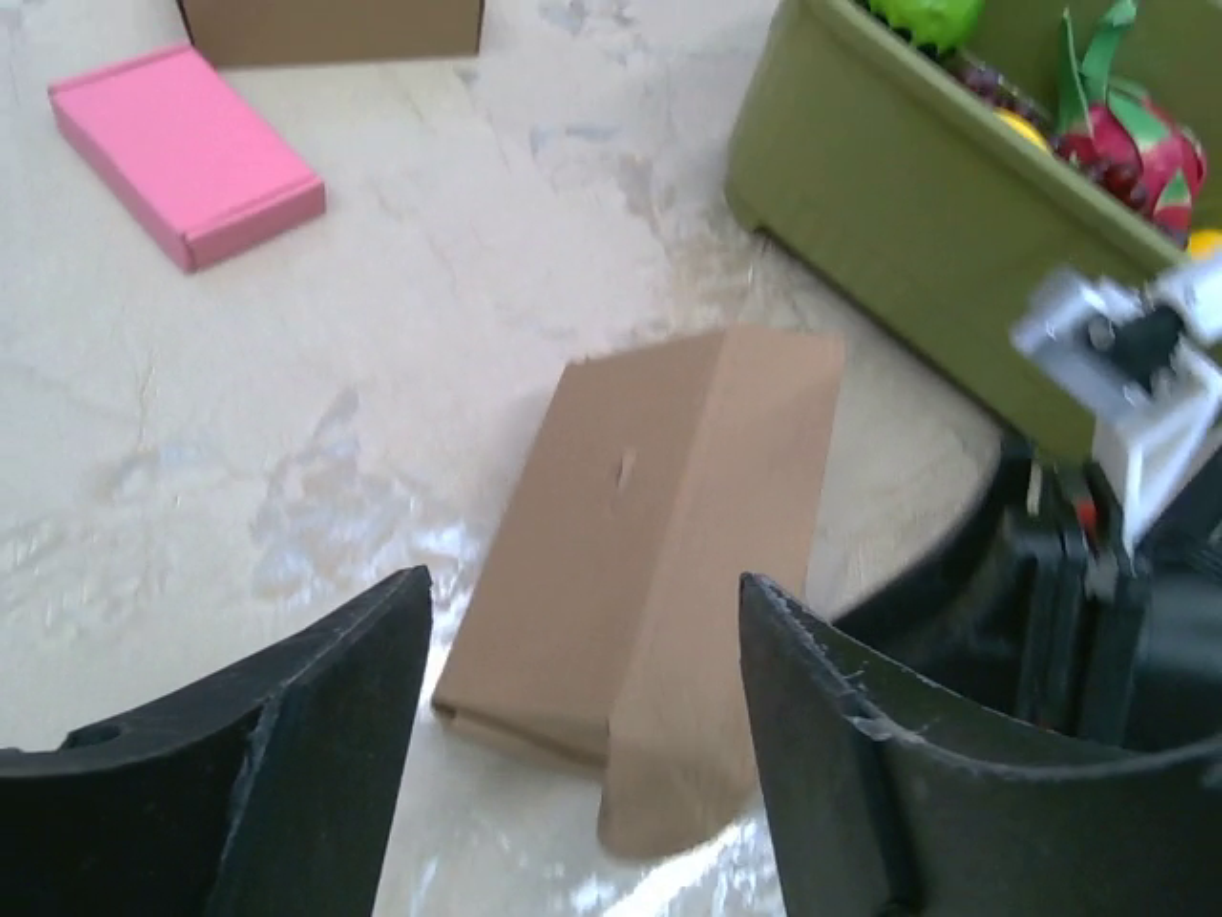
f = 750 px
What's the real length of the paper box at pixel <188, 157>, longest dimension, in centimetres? 13.1
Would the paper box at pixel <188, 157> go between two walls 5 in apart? yes
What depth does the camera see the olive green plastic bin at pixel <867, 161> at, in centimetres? 40.8
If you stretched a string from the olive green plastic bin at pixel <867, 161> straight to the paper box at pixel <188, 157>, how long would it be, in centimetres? 37.0
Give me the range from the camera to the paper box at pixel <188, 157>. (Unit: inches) 15.6
